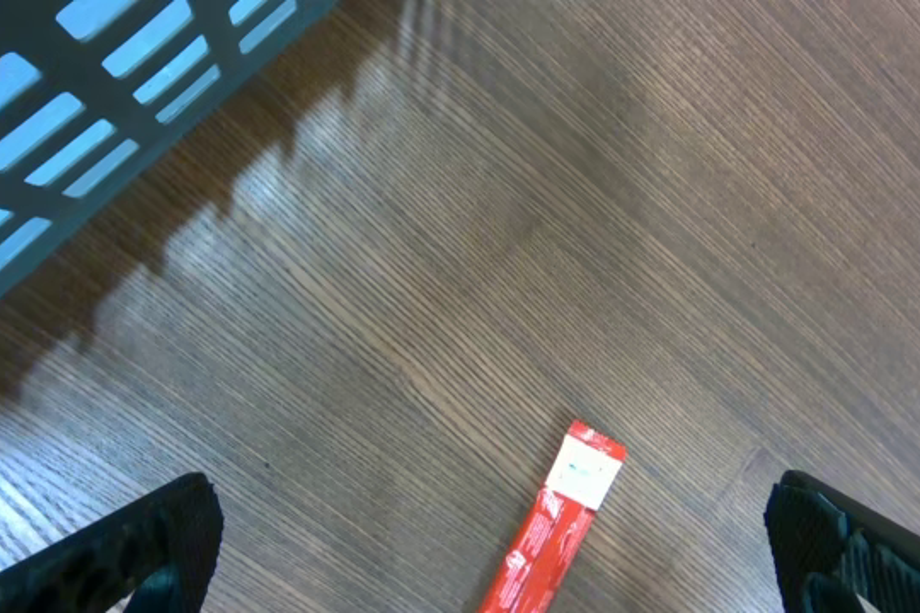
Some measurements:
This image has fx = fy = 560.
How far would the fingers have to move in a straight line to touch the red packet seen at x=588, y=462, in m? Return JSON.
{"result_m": 0.169}
